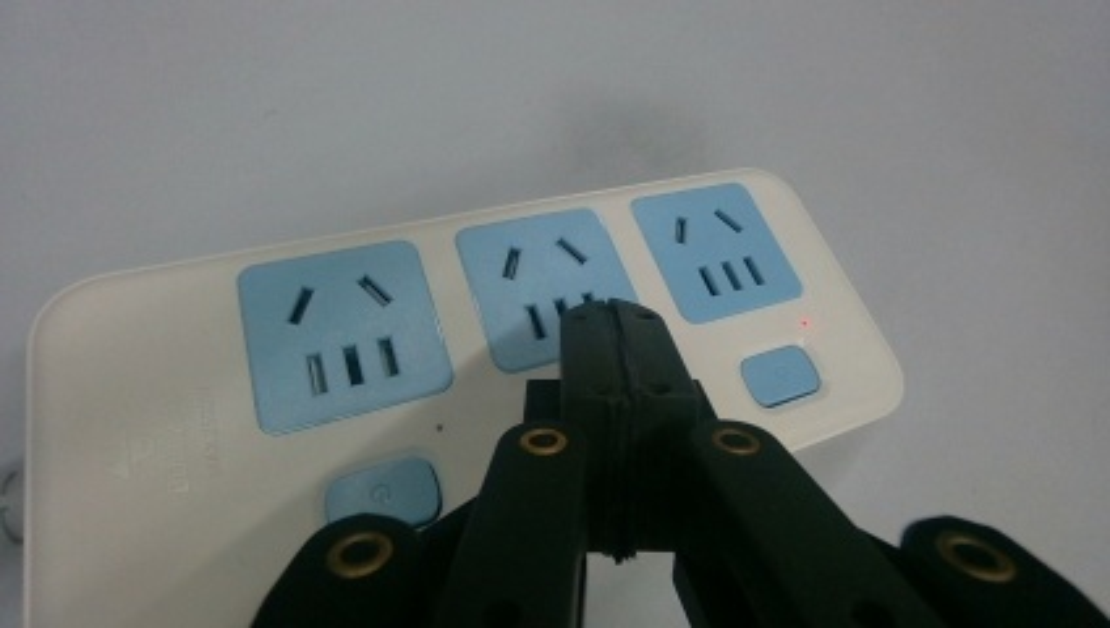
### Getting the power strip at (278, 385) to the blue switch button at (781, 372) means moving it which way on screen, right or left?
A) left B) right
B

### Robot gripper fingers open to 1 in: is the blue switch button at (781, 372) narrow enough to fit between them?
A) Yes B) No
A

